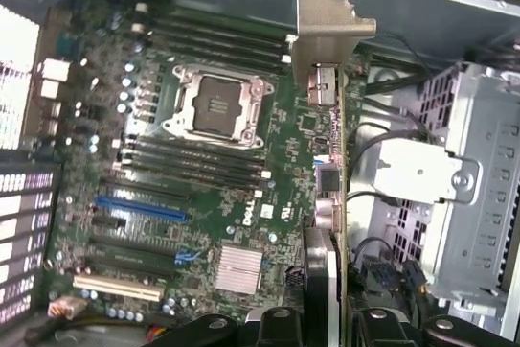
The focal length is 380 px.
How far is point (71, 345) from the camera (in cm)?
33.4
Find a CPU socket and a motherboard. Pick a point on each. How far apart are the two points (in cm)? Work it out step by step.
CPU socket: at (217, 105), depth ≈ 37.9 cm
Motherboard: at (192, 144), depth ≈ 37.9 cm
Offset in the image plane ≈ 4.6 cm
Depth offset = 37.9 − 37.9 = 0.0 cm
Total distance = √(offset in the image plane² + depth offset²) = √(4.6² + 0.0²) = 4.6 cm
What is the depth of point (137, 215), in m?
0.381
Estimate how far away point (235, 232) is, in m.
0.386
